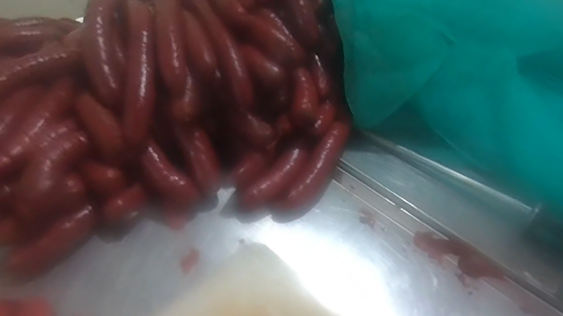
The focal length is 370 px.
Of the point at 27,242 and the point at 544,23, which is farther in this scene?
the point at 544,23

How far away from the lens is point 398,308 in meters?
0.445

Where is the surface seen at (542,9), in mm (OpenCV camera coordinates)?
(465, -264, 667)

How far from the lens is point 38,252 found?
43.4cm

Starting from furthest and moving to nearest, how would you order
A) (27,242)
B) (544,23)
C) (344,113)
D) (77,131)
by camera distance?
(544,23)
(344,113)
(77,131)
(27,242)

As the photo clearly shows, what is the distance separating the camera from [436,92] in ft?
1.913

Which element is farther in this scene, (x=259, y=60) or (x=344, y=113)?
(x=344, y=113)

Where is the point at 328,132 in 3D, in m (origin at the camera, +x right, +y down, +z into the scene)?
(0.070, -0.038, 0.558)

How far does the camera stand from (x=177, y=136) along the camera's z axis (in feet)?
1.654

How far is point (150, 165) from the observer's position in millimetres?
491

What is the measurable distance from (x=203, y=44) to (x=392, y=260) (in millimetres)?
377

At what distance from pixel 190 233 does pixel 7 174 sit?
0.750 feet

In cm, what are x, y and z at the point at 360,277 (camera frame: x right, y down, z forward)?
(9.9, 15.1, 47.1)

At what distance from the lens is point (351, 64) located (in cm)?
56.8

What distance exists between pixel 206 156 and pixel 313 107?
0.539ft

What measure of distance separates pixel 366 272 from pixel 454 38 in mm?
377

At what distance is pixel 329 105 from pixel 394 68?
11.4 cm

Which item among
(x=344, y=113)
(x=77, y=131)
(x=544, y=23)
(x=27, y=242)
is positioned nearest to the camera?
(x=27, y=242)

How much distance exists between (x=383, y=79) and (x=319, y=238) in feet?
0.869

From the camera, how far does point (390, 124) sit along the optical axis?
59.5 cm

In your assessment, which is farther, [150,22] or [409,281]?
[150,22]

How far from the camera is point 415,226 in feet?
1.649

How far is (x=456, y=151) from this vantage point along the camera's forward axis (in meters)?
0.576
